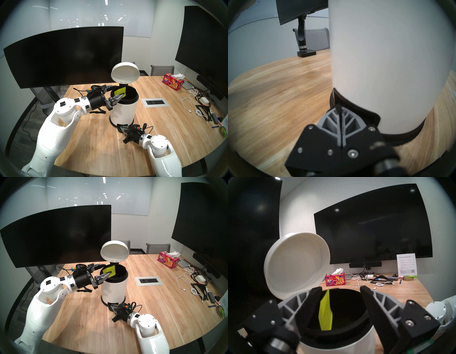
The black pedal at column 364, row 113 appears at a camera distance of 8.7 cm.
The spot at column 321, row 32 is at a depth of 101.7 cm.
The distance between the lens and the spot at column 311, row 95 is 18.4 cm.
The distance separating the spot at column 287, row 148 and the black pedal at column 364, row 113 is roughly 10.4 cm.
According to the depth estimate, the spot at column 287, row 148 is 9.3 cm from the camera.
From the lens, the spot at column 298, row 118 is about 13.4 cm away.
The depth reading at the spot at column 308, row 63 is 38.7 cm.
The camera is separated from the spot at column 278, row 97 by 17.8 cm.
